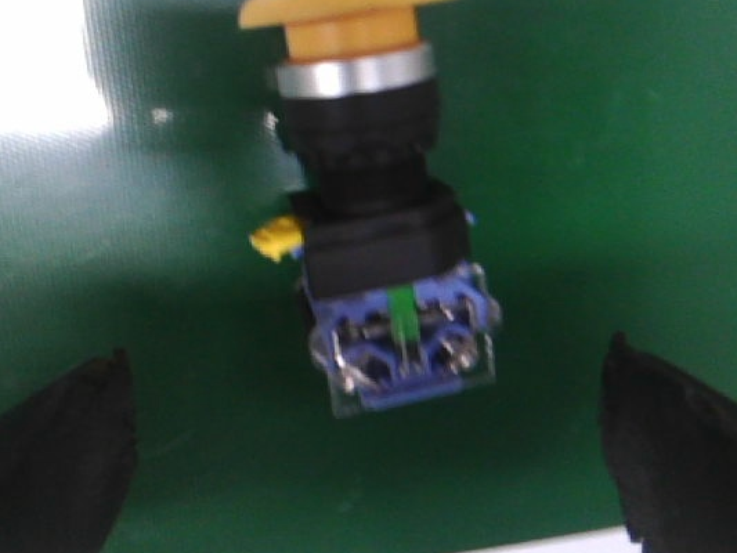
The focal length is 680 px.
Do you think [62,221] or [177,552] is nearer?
[62,221]

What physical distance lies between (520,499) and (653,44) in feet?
0.377

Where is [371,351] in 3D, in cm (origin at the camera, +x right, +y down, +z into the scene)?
(0.1, 1.4, 13.1)

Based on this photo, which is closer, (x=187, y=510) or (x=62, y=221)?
(x=62, y=221)

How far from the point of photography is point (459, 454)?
0.560 ft

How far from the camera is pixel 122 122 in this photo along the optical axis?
136mm

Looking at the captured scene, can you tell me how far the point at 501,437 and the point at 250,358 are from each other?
0.215 ft

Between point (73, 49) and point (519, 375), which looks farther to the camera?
point (519, 375)

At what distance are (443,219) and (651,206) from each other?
0.068 meters

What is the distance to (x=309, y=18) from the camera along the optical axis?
0.107m

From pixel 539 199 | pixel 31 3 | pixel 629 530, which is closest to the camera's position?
pixel 629 530

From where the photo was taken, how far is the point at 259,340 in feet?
0.503

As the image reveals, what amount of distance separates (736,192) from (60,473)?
0.509ft

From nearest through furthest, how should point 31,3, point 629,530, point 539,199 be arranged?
point 629,530, point 31,3, point 539,199

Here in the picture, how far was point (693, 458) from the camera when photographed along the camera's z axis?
0.083 m

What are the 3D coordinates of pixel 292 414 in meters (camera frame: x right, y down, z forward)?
(-0.018, 0.032, 0.160)

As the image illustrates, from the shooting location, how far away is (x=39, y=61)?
5.12 inches

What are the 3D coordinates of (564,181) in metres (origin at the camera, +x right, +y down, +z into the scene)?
(0.045, -0.022, 0.156)

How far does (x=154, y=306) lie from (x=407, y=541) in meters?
0.087

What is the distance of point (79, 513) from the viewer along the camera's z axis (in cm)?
8.5

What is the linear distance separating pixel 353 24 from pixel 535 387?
3.99 inches

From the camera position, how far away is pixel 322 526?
0.553 ft

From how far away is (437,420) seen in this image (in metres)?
0.167
